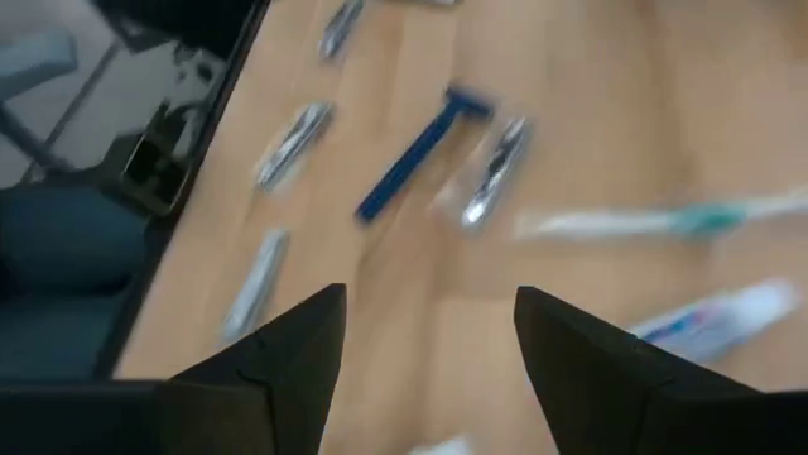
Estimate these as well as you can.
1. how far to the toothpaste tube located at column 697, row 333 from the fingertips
13cm
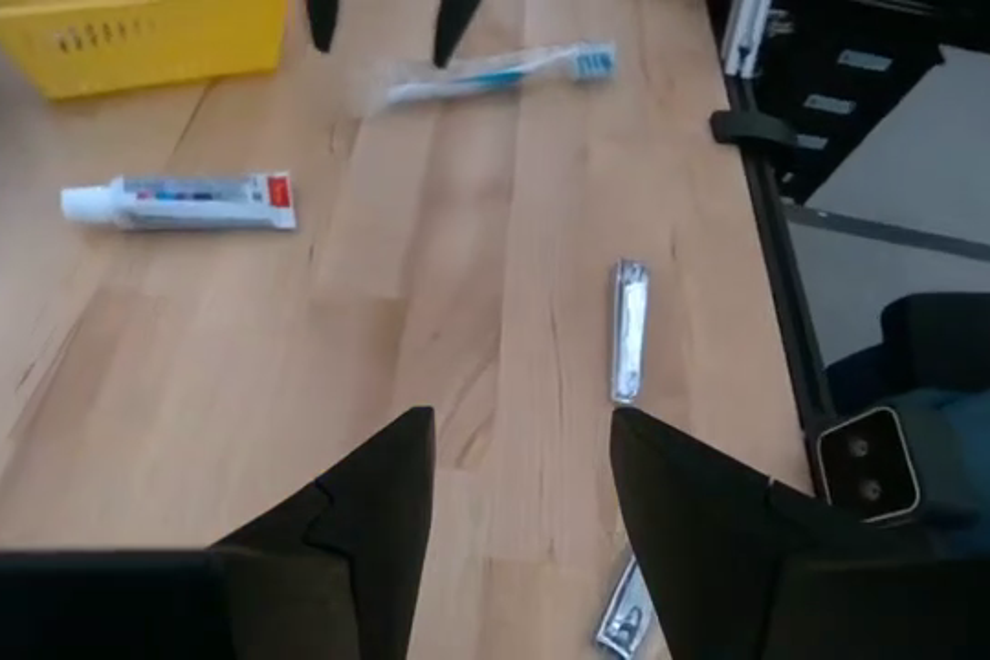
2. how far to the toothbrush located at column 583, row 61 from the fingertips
35cm
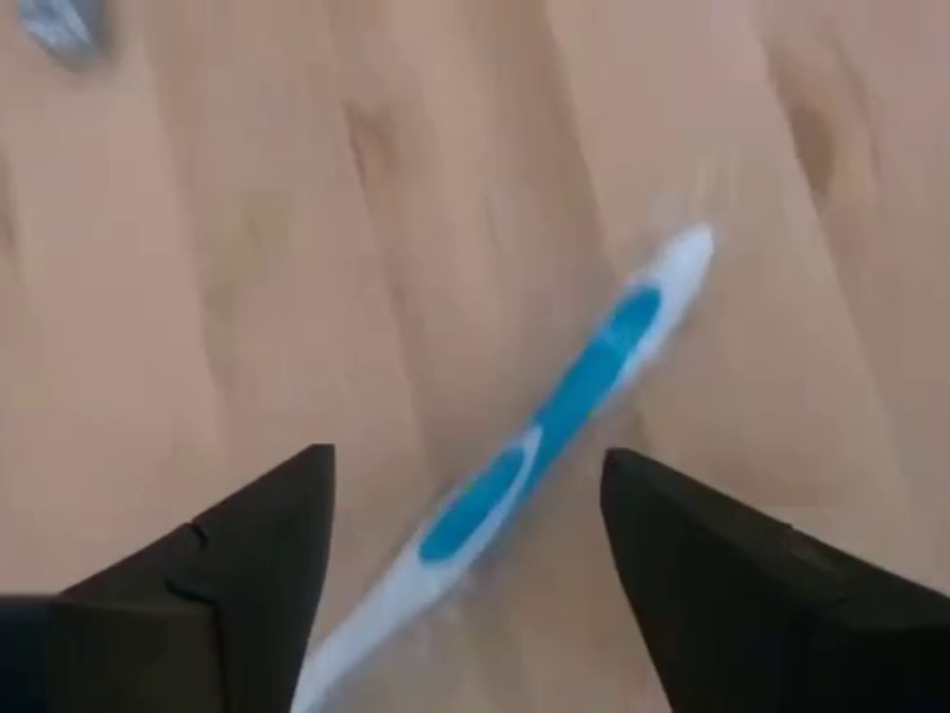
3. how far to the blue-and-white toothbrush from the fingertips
2cm
